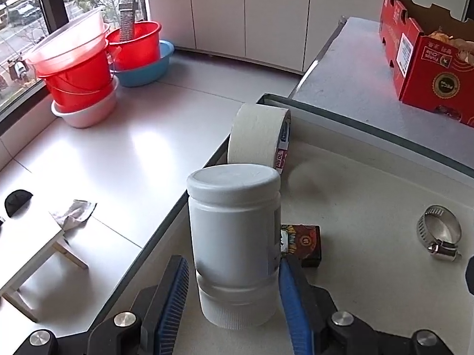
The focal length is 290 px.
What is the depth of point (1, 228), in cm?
58.8
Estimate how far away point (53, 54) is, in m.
0.828
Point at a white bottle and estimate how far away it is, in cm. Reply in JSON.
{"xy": [233, 199], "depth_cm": 10.5}
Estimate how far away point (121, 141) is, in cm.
105.8
